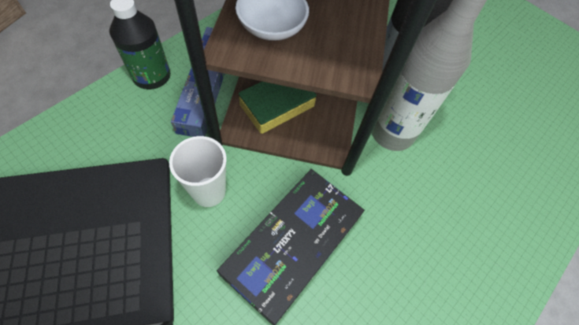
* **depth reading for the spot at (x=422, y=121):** 0.513 metres
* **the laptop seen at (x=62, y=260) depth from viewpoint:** 0.474 metres
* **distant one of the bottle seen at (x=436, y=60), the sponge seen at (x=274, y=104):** The sponge
